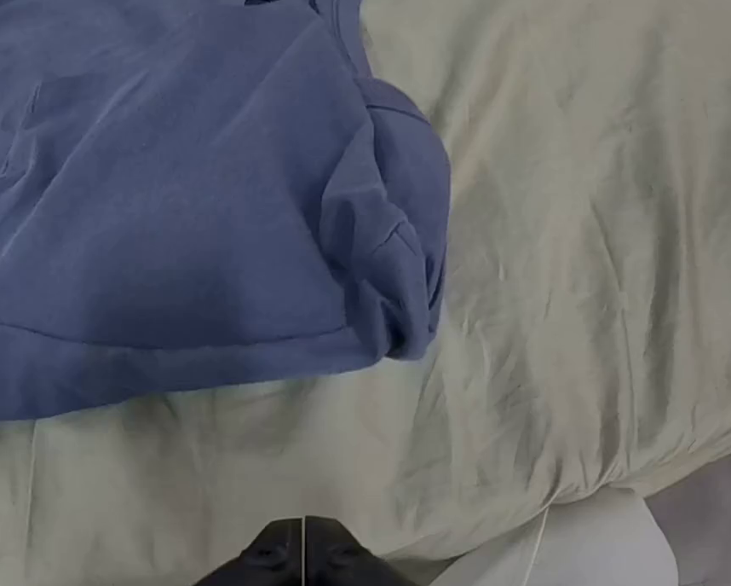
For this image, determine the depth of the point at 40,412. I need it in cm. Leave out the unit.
14.8
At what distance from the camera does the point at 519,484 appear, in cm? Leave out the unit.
14.6
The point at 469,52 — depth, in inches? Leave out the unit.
9.6
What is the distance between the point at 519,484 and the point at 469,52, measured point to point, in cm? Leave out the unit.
21.5
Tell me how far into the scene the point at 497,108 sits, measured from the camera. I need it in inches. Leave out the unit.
8.7
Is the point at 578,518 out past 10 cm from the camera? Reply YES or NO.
YES.
